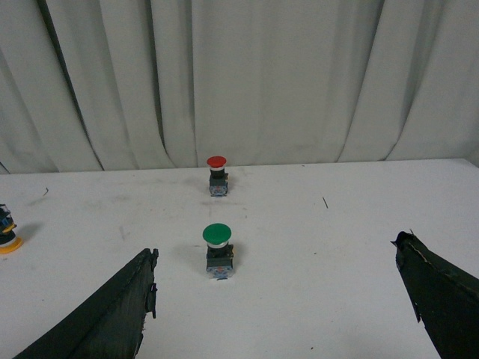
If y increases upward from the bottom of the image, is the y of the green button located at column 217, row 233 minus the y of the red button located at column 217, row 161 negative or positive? negative
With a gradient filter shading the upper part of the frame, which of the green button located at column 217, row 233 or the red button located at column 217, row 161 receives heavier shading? the red button
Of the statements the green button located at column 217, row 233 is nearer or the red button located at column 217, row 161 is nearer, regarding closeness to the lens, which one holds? the green button is nearer
